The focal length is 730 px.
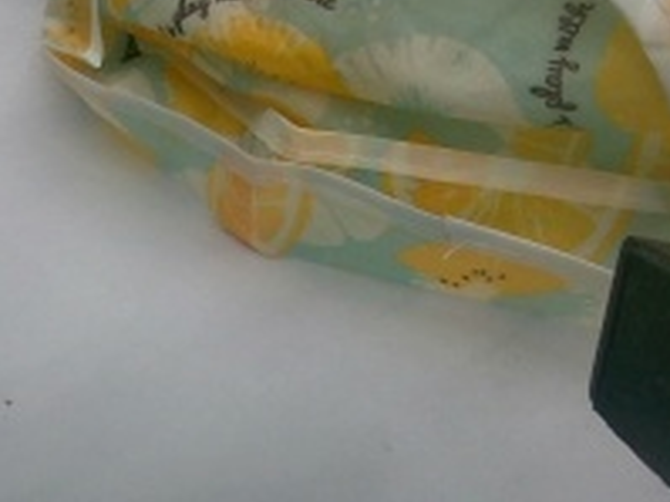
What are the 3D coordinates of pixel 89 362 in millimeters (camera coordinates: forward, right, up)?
(147, -52, -23)

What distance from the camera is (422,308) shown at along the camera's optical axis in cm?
16.3

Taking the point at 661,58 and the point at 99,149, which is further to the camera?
the point at 99,149

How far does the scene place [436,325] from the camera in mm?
160

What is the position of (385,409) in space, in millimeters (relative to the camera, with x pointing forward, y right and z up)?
(146, 9, -31)

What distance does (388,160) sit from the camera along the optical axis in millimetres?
164

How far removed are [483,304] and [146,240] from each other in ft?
0.256

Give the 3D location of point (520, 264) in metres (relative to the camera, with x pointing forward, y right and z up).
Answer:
(0.149, 0.035, -0.003)

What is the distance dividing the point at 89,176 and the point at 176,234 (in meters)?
0.032

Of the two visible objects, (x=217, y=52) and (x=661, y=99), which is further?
(x=217, y=52)

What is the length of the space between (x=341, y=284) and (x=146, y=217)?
0.167 ft

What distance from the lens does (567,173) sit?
0.552 feet

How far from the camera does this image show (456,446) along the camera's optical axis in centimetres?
14.2

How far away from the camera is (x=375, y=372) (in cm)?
15.1

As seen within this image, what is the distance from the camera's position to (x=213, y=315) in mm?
158

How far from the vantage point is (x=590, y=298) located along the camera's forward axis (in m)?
0.154

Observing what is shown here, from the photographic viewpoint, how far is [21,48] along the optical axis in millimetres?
221

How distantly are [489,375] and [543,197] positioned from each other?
0.042 metres

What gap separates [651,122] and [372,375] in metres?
0.068

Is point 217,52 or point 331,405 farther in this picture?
point 217,52

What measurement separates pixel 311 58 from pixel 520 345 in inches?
2.93

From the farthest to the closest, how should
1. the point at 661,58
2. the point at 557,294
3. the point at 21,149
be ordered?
the point at 21,149
the point at 557,294
the point at 661,58

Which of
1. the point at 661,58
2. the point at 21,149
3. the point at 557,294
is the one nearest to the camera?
the point at 661,58
